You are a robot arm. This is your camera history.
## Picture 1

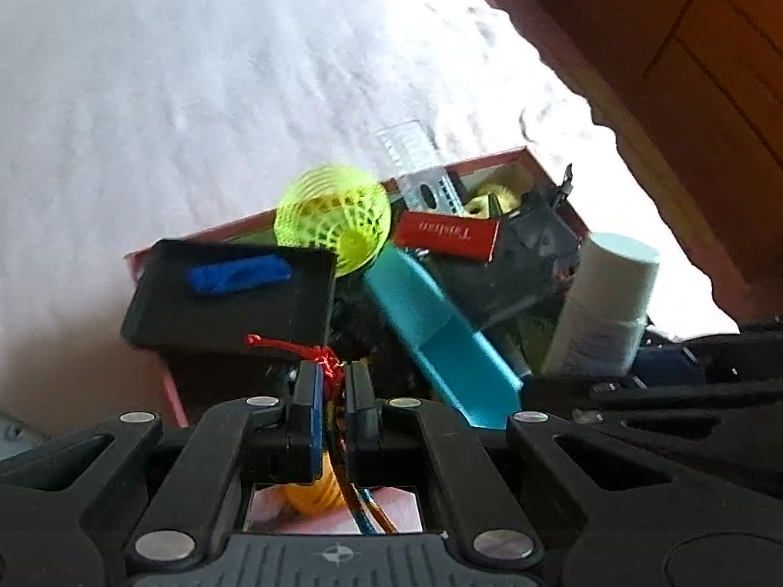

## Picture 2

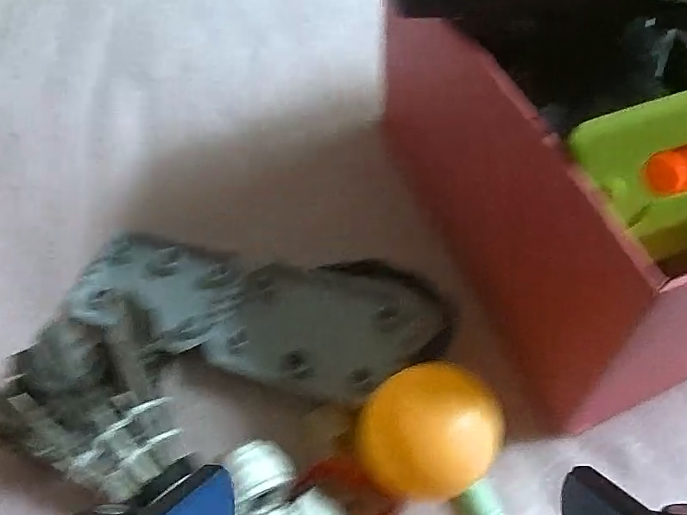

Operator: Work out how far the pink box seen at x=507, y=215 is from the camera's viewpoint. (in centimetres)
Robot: 19.4
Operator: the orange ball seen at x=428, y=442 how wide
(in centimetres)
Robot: 4.2
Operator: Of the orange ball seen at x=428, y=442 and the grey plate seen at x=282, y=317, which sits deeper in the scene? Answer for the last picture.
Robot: grey plate
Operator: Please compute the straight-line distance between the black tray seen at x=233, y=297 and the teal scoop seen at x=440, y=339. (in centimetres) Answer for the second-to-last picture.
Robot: 10.5
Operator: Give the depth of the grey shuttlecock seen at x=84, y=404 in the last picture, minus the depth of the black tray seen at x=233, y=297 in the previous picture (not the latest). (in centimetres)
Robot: -9.4
